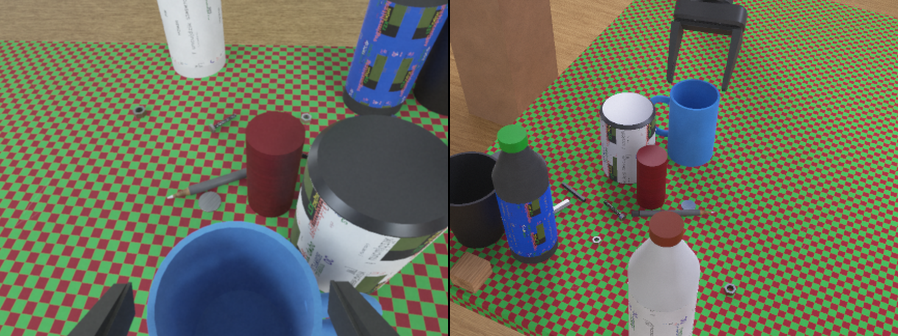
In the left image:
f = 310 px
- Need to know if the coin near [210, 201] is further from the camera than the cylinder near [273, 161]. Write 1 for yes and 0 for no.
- 1
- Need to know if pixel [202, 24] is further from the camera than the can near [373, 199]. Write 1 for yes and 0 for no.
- 1
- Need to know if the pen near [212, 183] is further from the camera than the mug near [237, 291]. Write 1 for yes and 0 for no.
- 1
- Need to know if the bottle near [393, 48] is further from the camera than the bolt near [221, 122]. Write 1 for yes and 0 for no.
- 0
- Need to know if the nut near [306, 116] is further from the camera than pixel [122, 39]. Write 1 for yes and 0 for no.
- 0
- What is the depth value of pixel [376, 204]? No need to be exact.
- 14 centimeters
